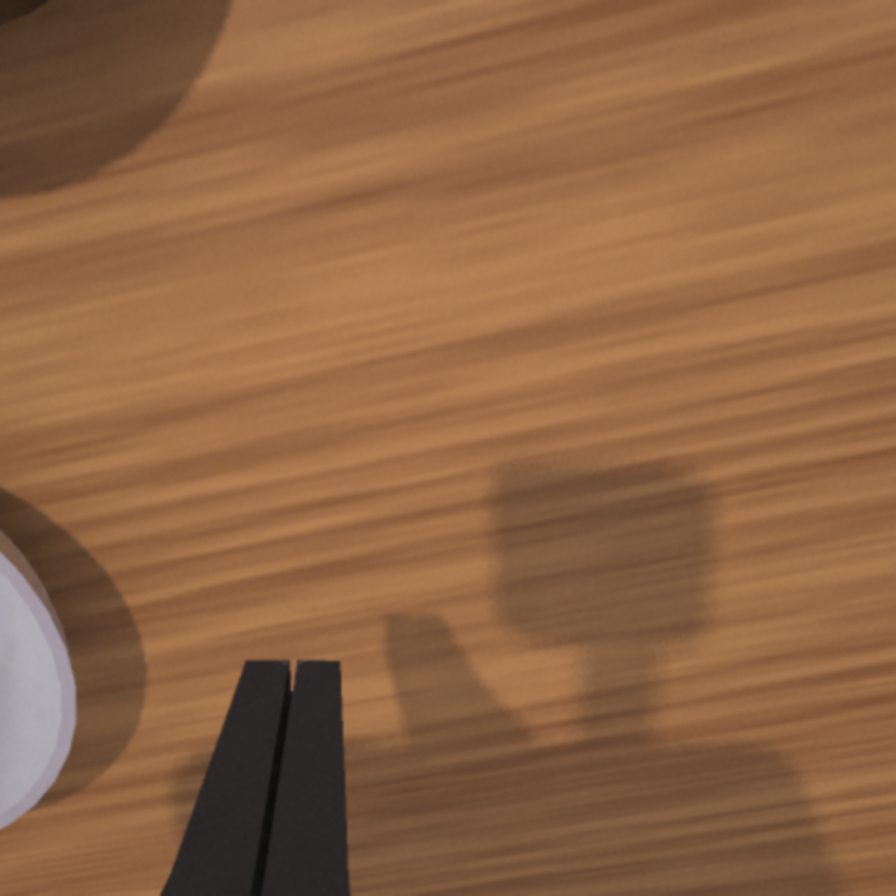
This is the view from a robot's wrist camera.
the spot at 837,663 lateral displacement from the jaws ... Right 121 mm.
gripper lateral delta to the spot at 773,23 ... Right 77 mm.
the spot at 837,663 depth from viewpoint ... 214 mm.
